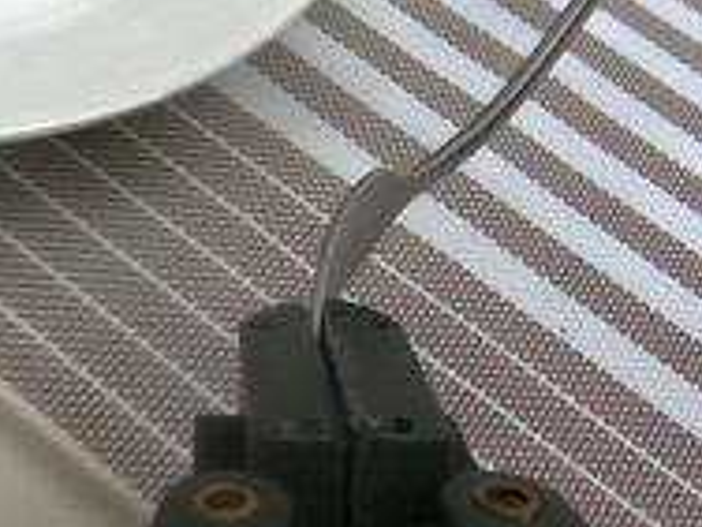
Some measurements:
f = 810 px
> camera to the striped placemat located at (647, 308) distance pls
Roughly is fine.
around 20 centimetres
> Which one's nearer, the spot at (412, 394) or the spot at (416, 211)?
the spot at (412, 394)
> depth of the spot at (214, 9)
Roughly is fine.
around 17 centimetres
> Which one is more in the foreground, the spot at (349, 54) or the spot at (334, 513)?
the spot at (334, 513)
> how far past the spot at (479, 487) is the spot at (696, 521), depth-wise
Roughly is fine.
around 11 centimetres
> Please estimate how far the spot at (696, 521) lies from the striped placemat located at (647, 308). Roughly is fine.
around 5 centimetres
